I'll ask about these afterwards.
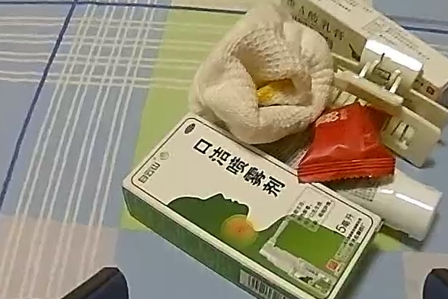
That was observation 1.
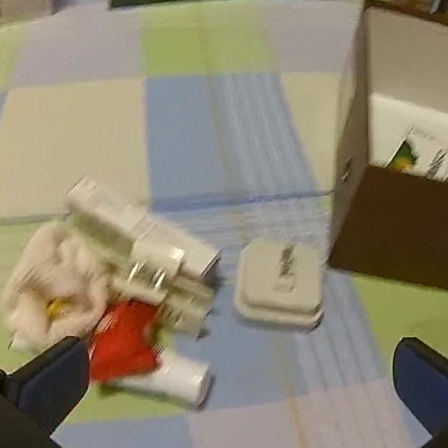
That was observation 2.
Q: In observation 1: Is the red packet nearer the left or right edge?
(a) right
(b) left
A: (a)
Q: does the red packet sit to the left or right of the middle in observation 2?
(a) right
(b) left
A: (b)
